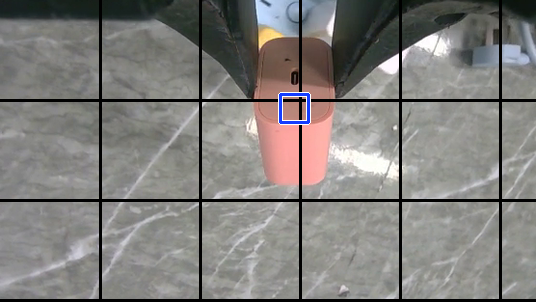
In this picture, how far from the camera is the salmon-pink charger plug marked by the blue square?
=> around 12.7 cm
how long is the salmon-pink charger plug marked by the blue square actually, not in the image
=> around 5.9 cm
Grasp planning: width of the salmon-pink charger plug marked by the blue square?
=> around 2.6 cm
